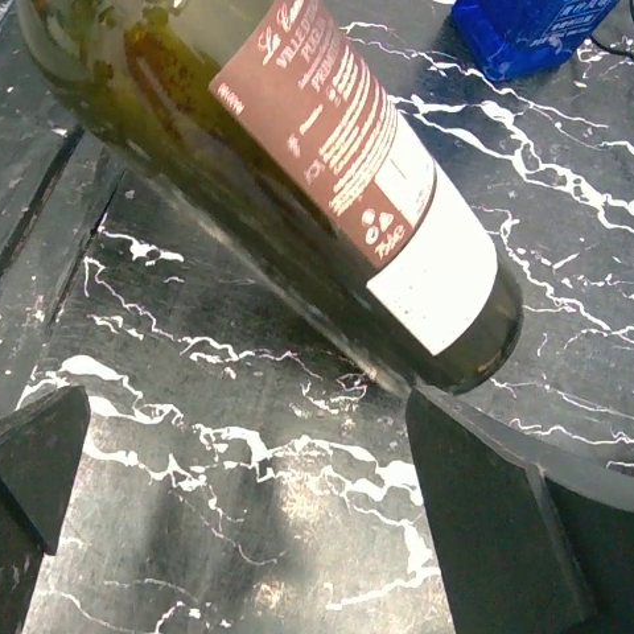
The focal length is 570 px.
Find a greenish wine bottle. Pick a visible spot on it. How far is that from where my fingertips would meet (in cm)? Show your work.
Where the fingertips would meet: pixel (246, 396), depth ≈ 14.9 cm
Greenish wine bottle: pixel (226, 91), depth ≈ 14.2 cm
Forward = object depth - fingertip depth = 14.2 - 14.9 = -0.7 cm
Right of the fingertips ≈ -0.5 cm
Down from the fingertips ≈ -7.7 cm
Total distance = √(forward² + right² + down²) = √((-0.7)² + (-0.5)² + (-7.7)²) = 7.7 cm
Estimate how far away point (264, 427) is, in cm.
26.5
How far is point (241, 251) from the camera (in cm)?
18.7
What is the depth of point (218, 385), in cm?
26.8
